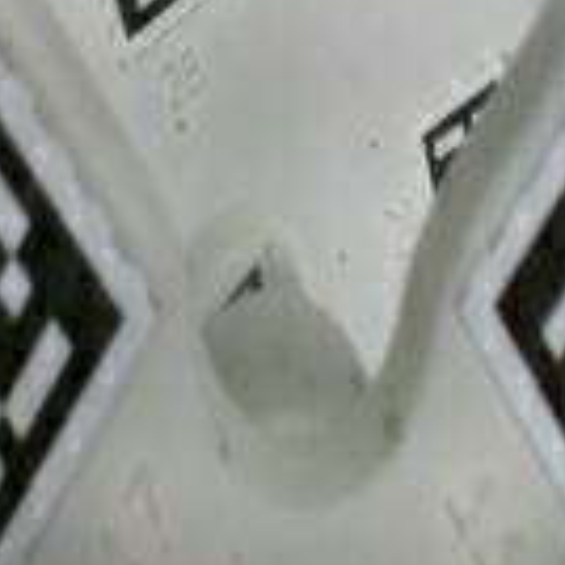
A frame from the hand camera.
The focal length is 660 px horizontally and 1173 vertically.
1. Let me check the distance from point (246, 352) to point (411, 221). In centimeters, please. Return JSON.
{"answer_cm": 7.7}
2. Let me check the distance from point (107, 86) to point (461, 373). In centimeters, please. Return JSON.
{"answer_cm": 11.6}
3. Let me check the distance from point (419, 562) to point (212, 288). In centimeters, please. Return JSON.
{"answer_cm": 9.8}
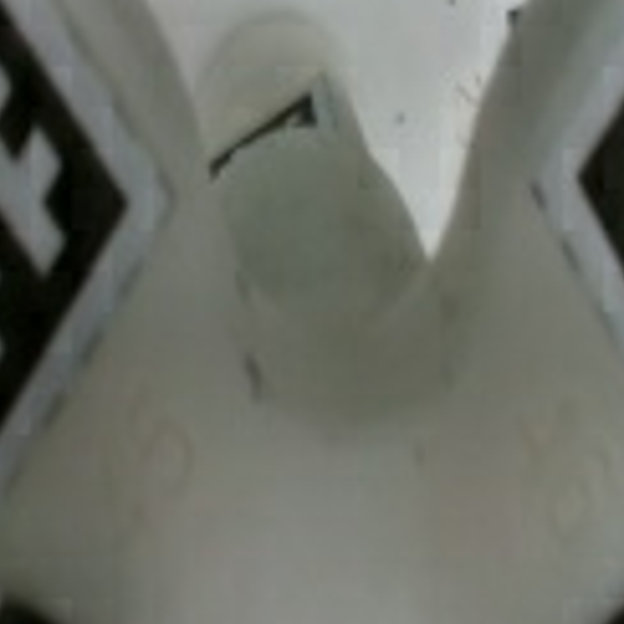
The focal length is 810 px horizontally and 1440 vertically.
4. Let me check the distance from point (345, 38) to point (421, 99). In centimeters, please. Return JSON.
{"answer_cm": 1.8}
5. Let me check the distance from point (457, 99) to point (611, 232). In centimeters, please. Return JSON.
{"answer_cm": 11.2}
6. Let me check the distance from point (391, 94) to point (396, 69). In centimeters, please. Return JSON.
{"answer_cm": 0.3}
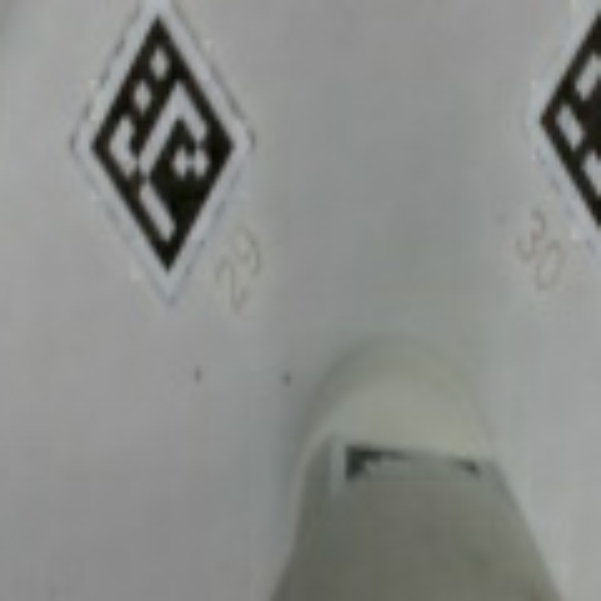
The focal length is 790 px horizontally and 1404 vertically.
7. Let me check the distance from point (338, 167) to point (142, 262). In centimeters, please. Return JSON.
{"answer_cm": 4.1}
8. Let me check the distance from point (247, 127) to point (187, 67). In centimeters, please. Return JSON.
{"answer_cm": 1.3}
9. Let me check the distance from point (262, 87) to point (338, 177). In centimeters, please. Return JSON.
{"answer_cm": 1.8}
